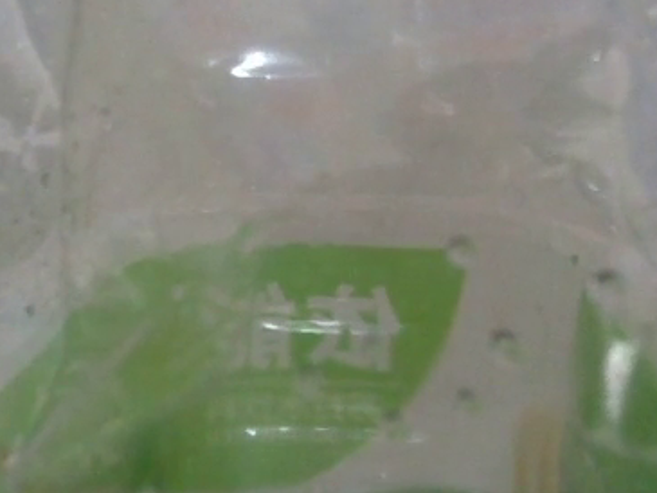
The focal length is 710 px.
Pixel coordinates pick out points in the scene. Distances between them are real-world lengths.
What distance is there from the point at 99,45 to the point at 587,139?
0.204 m

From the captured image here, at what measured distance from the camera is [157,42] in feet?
0.921

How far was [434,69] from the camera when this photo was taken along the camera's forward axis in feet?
0.967

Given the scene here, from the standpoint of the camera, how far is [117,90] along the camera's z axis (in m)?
0.275

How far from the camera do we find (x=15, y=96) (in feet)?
0.879

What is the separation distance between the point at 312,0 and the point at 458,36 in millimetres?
65

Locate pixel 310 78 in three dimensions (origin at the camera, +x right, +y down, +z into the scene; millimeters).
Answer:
(-7, -69, 285)

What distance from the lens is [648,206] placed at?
0.287 m

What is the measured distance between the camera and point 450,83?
29.4 cm

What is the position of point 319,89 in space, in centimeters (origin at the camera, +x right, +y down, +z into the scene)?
(-0.4, -6.4, 28.5)

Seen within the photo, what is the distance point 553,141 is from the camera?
0.294 metres

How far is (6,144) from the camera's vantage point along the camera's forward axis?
26.4 centimetres

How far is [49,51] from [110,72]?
0.026 meters
